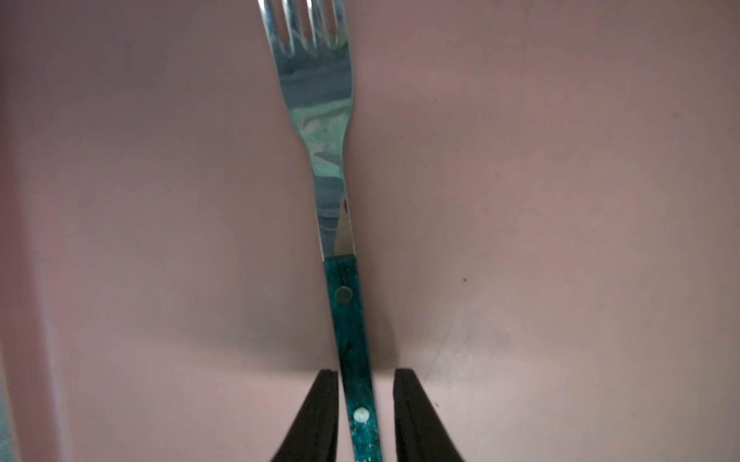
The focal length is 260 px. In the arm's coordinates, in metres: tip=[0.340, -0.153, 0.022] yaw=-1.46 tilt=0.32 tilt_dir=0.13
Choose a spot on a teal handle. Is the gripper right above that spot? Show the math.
Teal handle: at (351, 331)
Going straight down, the gripper lands at: (366, 371)
Error right in the picture ≈ -0.005 m
Error up in the picture ≈ 0.016 m
Picture right, in the arm's axes = (cos(yaw), sin(yaw)) = (cos(-1.46), sin(-1.46)) = (0.111, -0.994)
Picture up, in the arm's axes = (-sin(yaw), cos(yaw)) = (0.994, 0.111)
Move = error right * picture right + error up * picture up = -0.005 * (0.111, -0.994) + 0.016 * (0.994, 0.111) = (0.015, 0.007) m
Goal = tip + move = (0.340, -0.153) + (0.015, 0.007) = (0.355, -0.146) m
Length of the move = sqrt(0.015^2 + 0.007^2) = 0.017 m
Lined up (within 0.02 m)? 0.017 < 0.02, so yes
